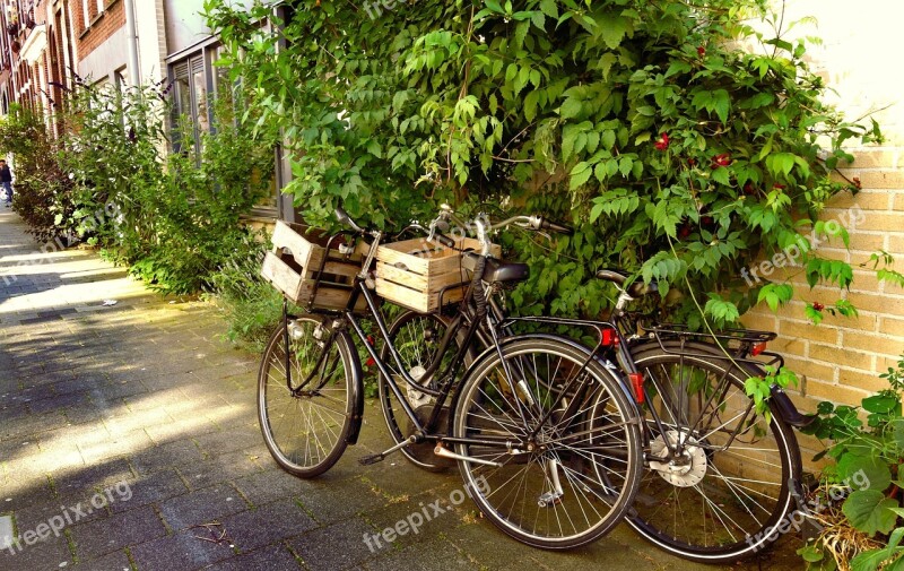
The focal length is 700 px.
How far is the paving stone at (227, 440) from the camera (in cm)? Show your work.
Opposite edges: (197, 439), (262, 441)
Actual size ≈ 38.3 cm
Size in the image = √((262 - 197)² + (441 - 439)²) = 65 px
Depth = focal length × actual size / size in the image = 700 × 38.3 / 65 = 412.5 cm
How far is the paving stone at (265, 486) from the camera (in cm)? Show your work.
Opposite edges: (237, 496), (304, 481)
Actual size ≈ 34.4 cm
Size in the image = √((304 - 237)² + (496 - 481)²) = 69 px
Depth = focal length × actual size / size in the image = 700 × 34.4 / 69 = 349.0 cm
